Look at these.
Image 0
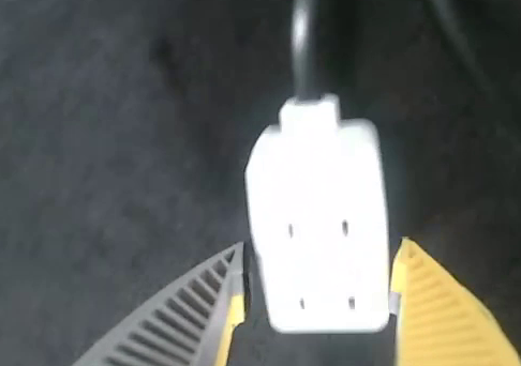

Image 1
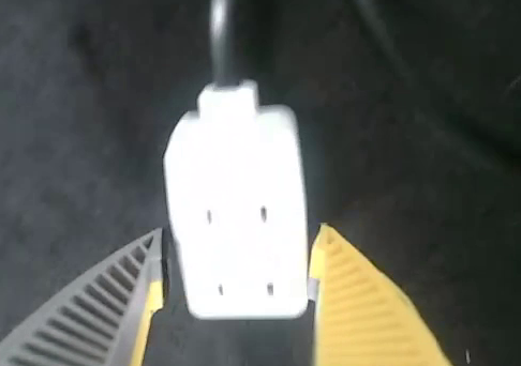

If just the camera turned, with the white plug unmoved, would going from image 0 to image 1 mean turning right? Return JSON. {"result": "yes"}
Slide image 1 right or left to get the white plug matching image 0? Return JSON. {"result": "right"}
